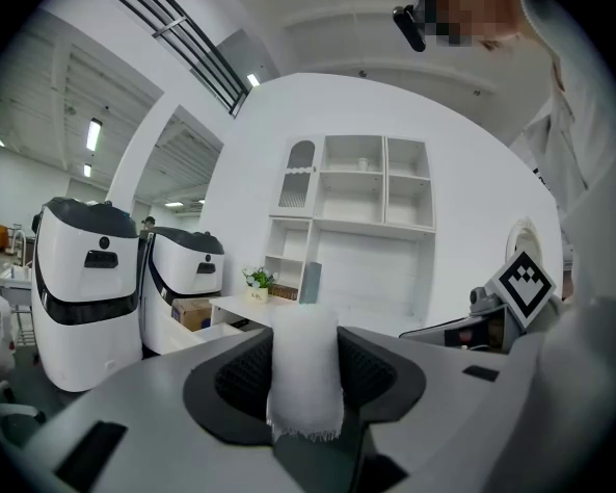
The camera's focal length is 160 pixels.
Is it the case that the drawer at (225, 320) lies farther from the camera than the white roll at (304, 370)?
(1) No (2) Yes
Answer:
(2) Yes
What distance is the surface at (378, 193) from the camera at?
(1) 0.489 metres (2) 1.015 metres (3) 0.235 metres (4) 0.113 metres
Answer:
(2) 1.015 metres
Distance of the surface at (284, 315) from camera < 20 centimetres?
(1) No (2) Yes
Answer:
(2) Yes
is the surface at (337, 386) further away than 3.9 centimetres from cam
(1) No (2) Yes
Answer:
(2) Yes
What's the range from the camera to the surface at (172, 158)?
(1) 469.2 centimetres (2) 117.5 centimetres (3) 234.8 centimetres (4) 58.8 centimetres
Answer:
(3) 234.8 centimetres
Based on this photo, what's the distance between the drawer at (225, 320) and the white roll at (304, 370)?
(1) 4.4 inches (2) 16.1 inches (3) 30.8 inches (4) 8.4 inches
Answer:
(3) 30.8 inches
